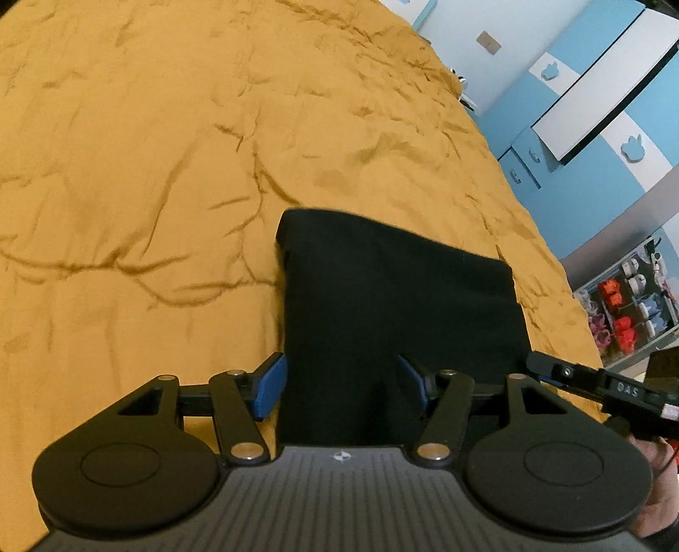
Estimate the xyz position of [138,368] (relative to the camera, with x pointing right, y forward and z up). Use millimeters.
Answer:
(-112, 147, -49)

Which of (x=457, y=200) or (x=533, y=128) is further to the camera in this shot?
(x=533, y=128)

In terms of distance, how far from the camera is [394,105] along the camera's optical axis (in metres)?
0.551

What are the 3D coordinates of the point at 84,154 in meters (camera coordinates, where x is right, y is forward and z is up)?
(-0.214, 0.186, 0.105)

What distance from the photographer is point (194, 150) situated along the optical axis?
247mm

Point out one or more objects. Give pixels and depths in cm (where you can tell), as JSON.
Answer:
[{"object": "black pants", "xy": [395, 306]}, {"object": "mustard-yellow bedspread", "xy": [148, 149], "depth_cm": 22.3}]

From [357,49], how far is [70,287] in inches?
35.08

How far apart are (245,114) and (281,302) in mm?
228

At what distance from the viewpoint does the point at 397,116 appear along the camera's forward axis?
0.512m

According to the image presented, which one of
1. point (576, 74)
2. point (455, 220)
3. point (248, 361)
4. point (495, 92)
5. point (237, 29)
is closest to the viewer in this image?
point (248, 361)

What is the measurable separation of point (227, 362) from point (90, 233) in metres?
0.131

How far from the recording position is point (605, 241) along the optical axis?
1200 mm

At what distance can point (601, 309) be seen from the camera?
1.311m

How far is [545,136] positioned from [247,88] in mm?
1762

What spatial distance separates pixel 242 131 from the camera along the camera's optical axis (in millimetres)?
290

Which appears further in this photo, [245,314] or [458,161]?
[458,161]

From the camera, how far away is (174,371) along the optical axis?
15.8 centimetres

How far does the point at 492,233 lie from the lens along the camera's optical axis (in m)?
0.443
